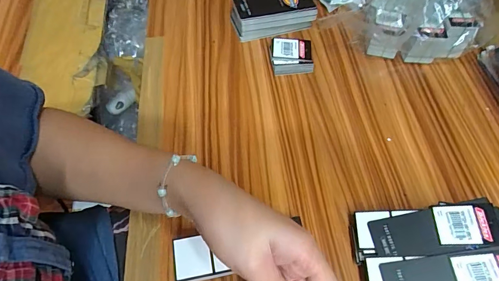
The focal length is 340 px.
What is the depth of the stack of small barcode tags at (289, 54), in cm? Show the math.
Edges: (269, 56), (312, 56)
True size ≈ 5.6 cm
Size in pixels = 312 − 269 = 43 px
Distance from the camera = focal length × true size ÷ size in pixels = 340 × 5.6 ÷ 43 = 44.3 cm
